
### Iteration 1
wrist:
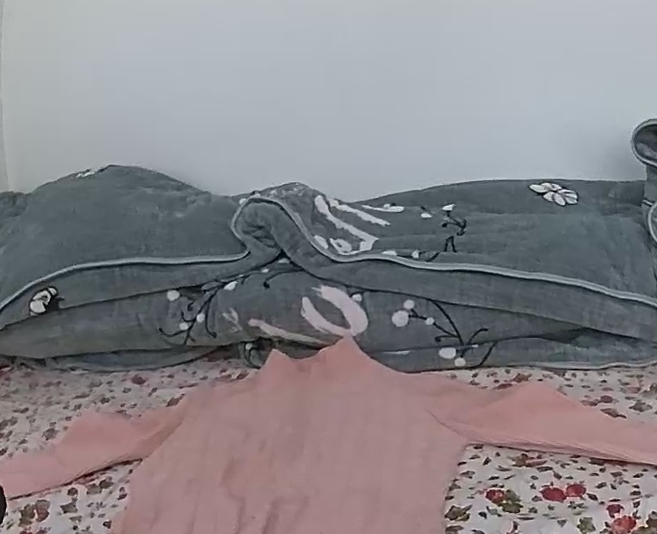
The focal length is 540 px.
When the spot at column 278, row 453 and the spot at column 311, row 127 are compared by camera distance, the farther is the spot at column 311, row 127.
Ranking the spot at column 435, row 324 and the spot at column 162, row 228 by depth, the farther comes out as the spot at column 162, row 228.
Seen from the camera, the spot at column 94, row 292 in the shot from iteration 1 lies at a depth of 0.821 metres.

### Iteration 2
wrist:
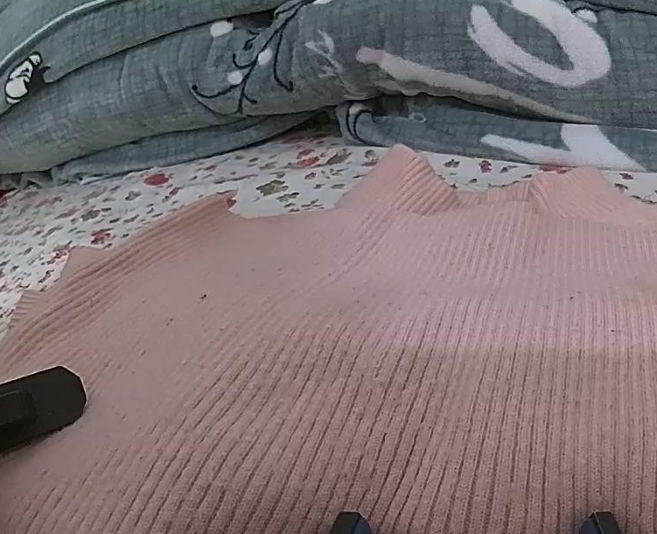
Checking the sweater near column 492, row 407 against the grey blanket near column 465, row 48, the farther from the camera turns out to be the grey blanket.
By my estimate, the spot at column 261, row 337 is 0.168 metres from the camera.
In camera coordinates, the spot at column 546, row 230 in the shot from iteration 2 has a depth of 0.218 metres.
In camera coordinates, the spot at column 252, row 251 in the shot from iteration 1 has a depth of 0.837 metres.

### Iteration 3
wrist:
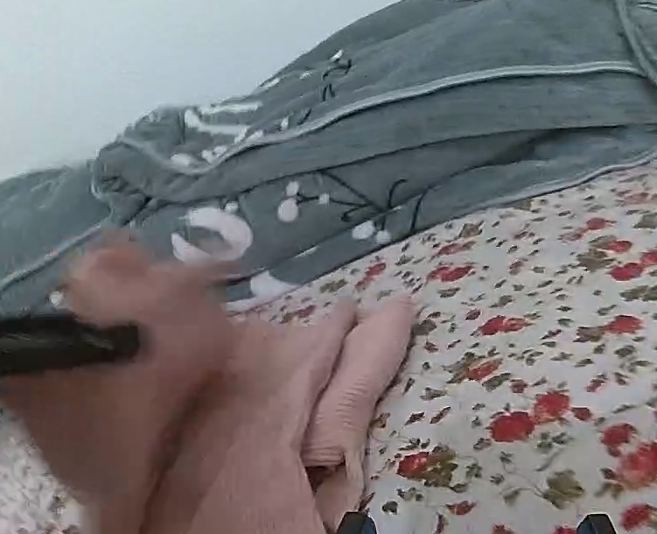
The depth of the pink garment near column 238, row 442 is 0.274 metres.
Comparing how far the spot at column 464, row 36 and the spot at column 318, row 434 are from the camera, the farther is the spot at column 464, row 36.
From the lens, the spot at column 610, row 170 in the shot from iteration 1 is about 0.917 metres away.

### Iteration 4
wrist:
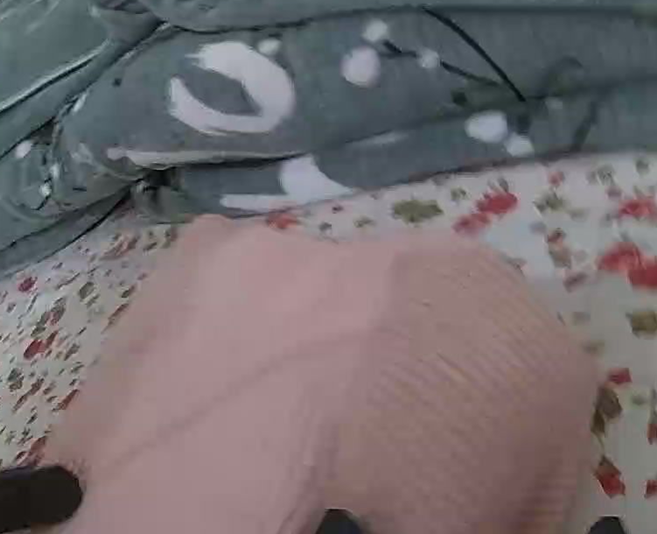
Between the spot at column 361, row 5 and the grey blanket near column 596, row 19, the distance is 0.128 metres.
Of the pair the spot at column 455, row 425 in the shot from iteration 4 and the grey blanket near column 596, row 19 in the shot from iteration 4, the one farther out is the grey blanket near column 596, row 19 in the shot from iteration 4.
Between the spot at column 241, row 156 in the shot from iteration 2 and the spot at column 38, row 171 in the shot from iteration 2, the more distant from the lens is the spot at column 38, row 171 in the shot from iteration 2.
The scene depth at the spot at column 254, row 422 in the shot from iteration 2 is 0.135 metres.
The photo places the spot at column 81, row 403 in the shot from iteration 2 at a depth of 0.160 metres.
